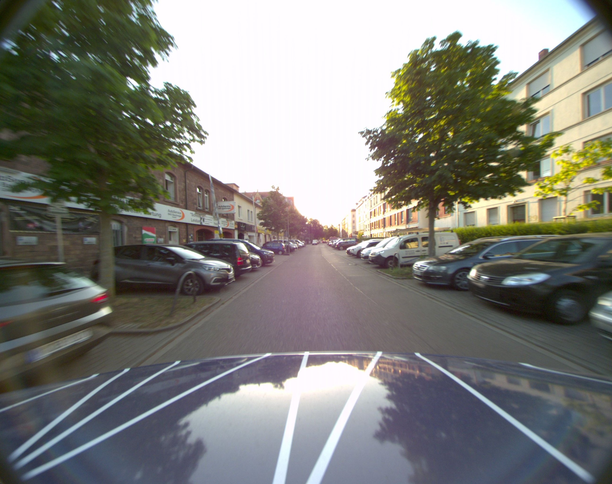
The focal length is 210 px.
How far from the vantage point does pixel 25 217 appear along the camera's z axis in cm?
771

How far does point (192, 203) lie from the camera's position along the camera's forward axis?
1783 centimetres

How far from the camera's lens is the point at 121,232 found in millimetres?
11417

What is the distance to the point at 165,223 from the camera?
48.2ft

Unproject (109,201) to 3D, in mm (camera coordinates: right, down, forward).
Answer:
(-4107, -884, 4476)

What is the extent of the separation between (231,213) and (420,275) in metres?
19.3

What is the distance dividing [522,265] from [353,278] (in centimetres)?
563

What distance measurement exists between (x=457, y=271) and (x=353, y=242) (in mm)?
28739

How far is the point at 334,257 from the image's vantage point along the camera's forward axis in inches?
871

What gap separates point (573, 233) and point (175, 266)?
47.2 feet

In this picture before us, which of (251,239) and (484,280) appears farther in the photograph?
(251,239)

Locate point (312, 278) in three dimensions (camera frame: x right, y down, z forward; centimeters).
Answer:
(25, 155, 978)

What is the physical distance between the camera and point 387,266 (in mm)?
11078

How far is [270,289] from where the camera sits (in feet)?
25.8

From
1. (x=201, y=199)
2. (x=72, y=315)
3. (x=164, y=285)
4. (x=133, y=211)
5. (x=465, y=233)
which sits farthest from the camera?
(x=201, y=199)

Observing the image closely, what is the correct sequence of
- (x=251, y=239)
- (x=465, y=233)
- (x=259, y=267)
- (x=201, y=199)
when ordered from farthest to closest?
(x=251, y=239), (x=201, y=199), (x=465, y=233), (x=259, y=267)

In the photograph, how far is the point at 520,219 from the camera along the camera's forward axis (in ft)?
60.1

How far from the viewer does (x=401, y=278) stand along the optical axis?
8.72m

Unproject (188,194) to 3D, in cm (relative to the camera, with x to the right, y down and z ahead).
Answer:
(-959, -403, 1736)

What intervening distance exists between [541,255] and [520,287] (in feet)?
4.95

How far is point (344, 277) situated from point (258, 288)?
158 inches

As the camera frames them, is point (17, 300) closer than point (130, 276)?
Yes

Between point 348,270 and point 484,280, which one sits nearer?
point 484,280
